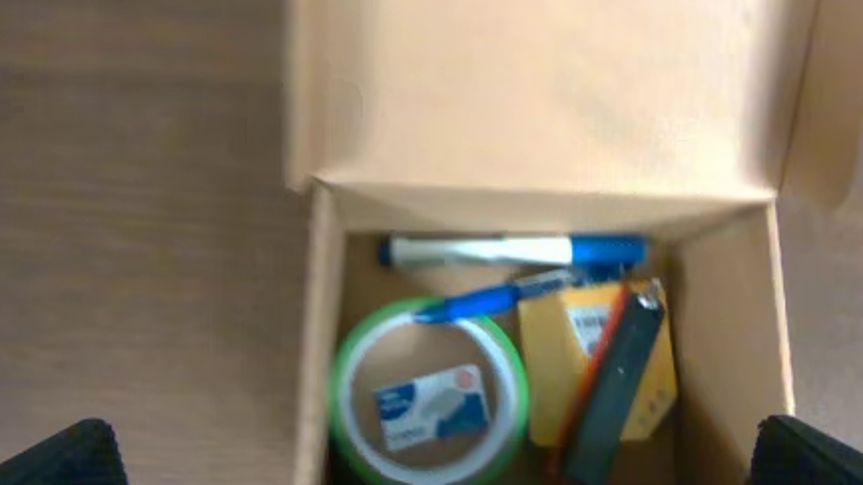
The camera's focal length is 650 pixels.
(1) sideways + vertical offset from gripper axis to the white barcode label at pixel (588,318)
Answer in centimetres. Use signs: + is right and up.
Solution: [+7.6, -12.3]
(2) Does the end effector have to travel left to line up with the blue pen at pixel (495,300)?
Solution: nope
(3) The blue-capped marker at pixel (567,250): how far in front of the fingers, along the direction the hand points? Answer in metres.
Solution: 0.226
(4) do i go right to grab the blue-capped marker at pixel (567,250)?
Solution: yep
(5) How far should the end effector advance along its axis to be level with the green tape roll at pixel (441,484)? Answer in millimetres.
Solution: 135
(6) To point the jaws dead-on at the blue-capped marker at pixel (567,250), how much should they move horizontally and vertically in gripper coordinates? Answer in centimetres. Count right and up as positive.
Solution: [+6.3, -8.9]
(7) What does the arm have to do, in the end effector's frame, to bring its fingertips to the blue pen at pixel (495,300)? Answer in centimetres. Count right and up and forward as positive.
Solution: [+2.4, -9.9, +19.4]
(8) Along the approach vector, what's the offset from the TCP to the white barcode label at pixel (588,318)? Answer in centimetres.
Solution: 21.4
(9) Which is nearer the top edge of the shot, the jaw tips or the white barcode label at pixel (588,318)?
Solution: the white barcode label at pixel (588,318)
